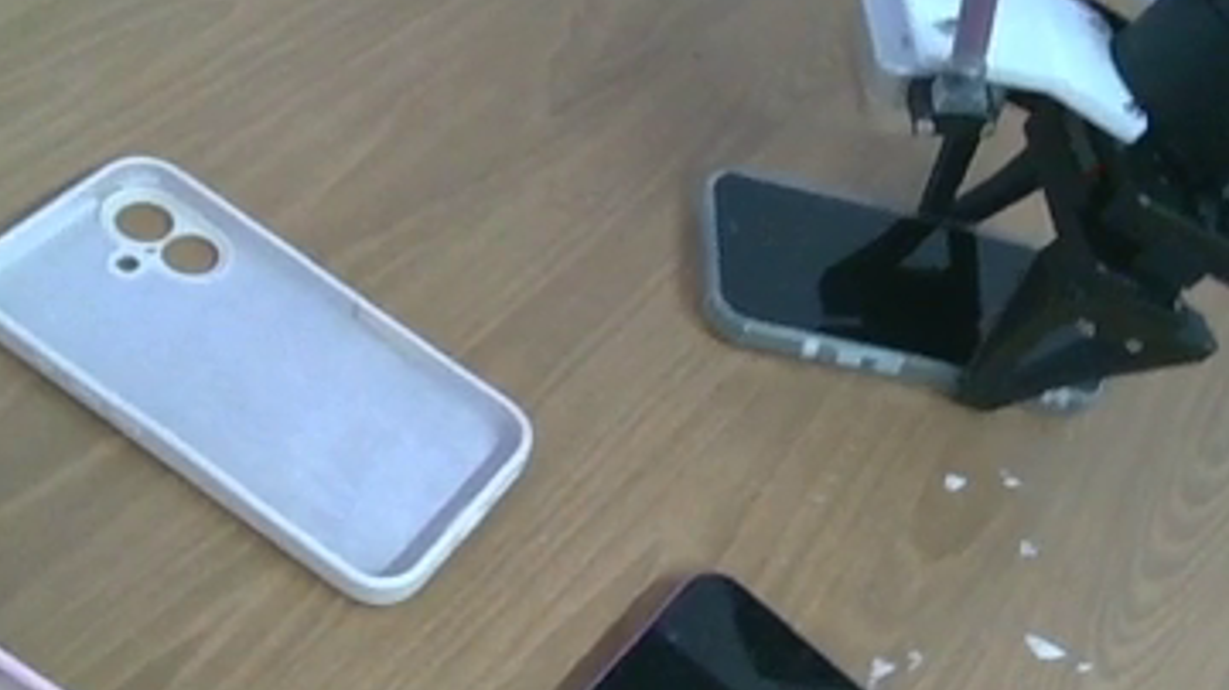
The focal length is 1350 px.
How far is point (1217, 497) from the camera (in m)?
0.478
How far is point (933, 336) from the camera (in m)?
0.458
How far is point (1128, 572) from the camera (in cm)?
44.5
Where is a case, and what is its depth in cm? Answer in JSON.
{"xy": [145, 295], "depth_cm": 38.0}
